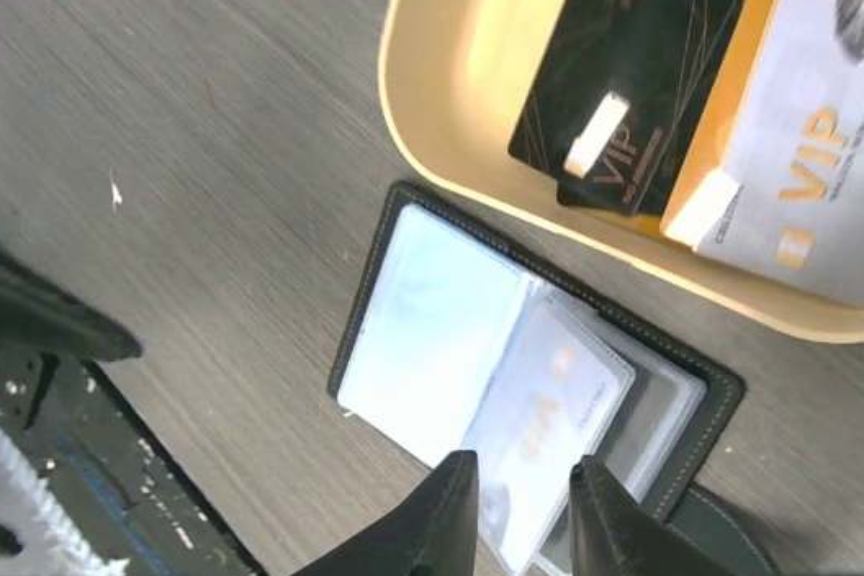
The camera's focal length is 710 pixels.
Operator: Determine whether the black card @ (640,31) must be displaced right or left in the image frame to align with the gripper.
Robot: left
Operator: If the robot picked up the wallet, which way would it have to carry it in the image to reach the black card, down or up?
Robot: up
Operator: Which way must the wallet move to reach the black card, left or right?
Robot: right
